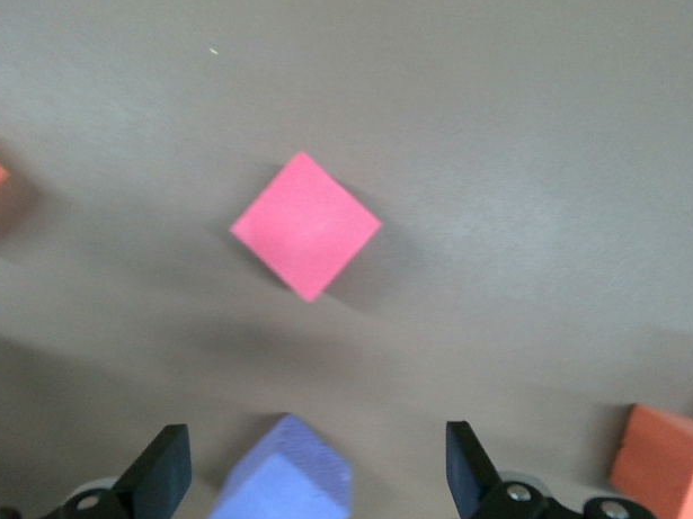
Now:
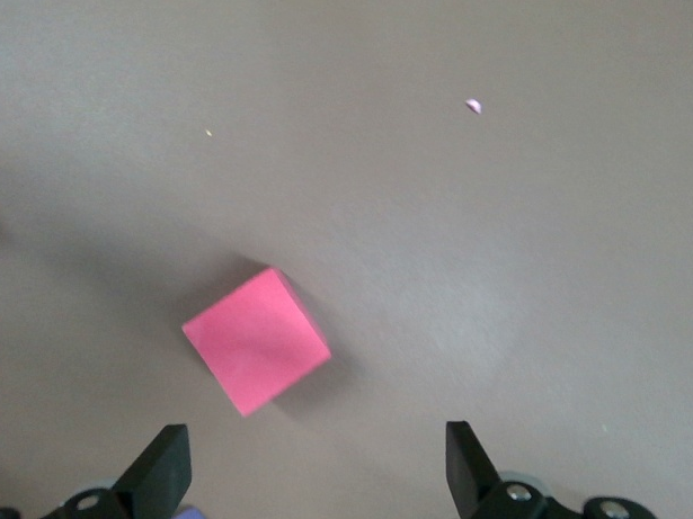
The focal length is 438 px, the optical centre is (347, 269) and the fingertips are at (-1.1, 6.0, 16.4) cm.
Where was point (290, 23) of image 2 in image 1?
out of view
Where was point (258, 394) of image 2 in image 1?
[317, 280]
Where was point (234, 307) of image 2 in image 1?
[276, 198]
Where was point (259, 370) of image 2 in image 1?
[312, 254]
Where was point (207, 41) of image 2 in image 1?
out of view
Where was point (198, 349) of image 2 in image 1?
[249, 245]
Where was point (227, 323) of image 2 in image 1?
[271, 215]
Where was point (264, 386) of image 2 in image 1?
[320, 272]
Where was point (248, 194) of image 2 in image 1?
[266, 100]
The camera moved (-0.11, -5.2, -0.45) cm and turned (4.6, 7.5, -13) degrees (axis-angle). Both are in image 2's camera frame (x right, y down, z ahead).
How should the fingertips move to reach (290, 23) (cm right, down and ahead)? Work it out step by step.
Match in image 1: out of view, so can't triangulate
Depth ≈ 29.8 cm
Right of the camera ≈ -4.0 cm
Down from the camera ≈ -17.0 cm
Offset = (right, down, depth) - fingertips = (-4.0, -17.0, 29.8) - (-1.1, 6.0, 16.4) = (-2.9, -23.0, 13.4) cm
Between the fingers? no
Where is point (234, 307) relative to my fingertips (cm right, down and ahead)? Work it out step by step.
Match in image 1: (276, 198)
Lens distortion: small
Without the rotation = (276, 198) rotated by (-4.6, -7.5, 13) degrees = (232, 211)
Shift in y = 211 - 307 = -96 px
Pixels from centre = 211 - 269 = -58 px
Depth = (focal length · move down - pixels from centre · move ahead) / shift = (438 · (-5.2) - (-58) · (-0.45)) / (-96) = (-2277.6 - 26.1) / (-96) = -2303.7 / (-96) = 24.0 cm
Right of the camera = (x - centre x) · depth / focal length = (234 - 347) · 24.0 / 438 = -6.2 cm
Down from the camera = (y - centre y) · depth / focal length = (307 - 269) · 24.0 / 438 = 2.1 cm
Offset = (right, down, depth) - fingertips = (-6.2, 2.1, 24.0) - (-1.1, 6.0, 16.4) = (-5.1, -3.9, 7.6) cm
Between the fingers? no
